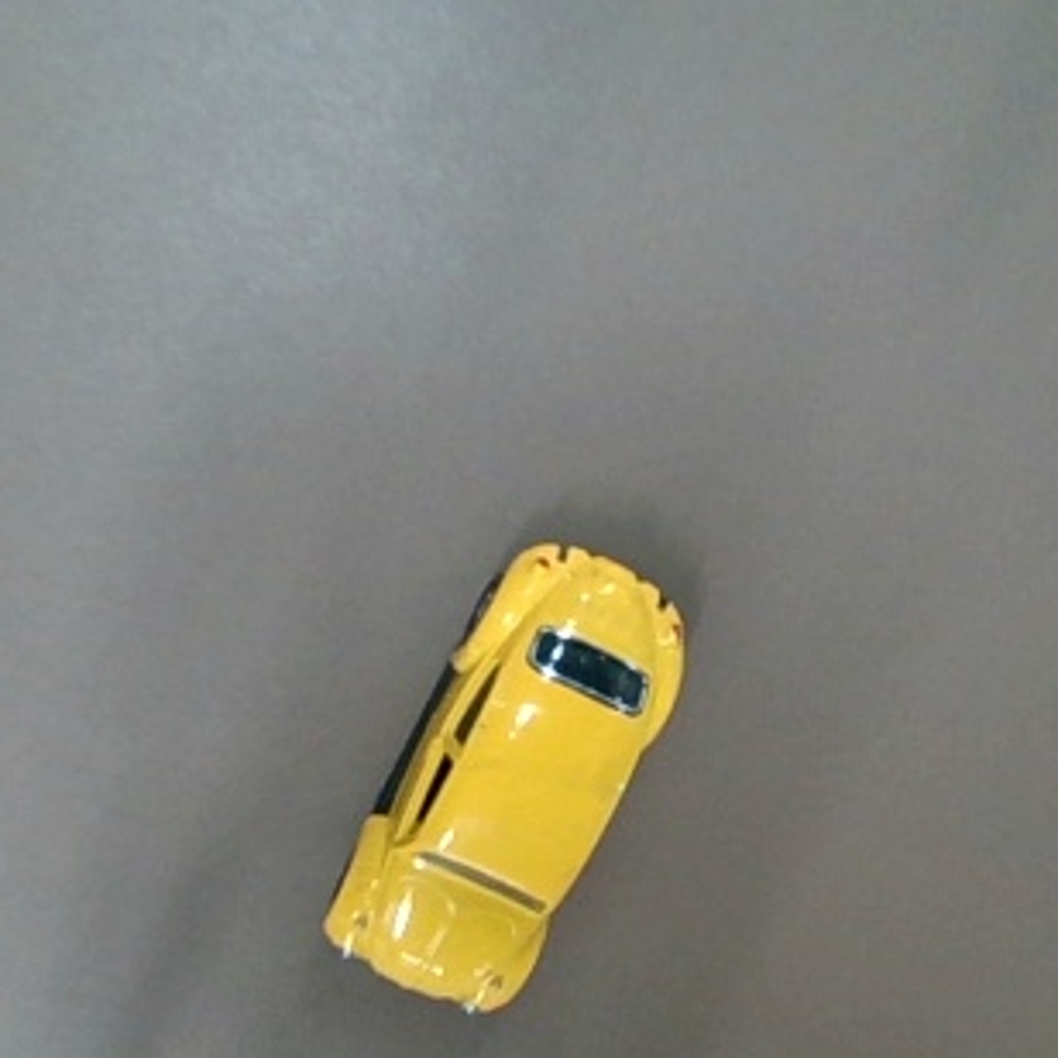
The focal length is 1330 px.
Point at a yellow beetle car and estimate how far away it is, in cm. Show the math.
Location: (558, 692)
Edges: (405, 983), (620, 568)
Apparent size = sqrt((620 - 405)**2 + (983 - 568)**2) = 467 px
Real size ~ 10.5 cm
Distance = focal length * real size / apparent size = 1330 * 10.5 / 467 = 29.9 cm
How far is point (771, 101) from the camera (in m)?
0.287
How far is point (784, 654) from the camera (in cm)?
31.4
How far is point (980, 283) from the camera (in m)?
0.298
